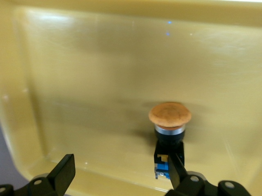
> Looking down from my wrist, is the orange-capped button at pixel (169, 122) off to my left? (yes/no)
No
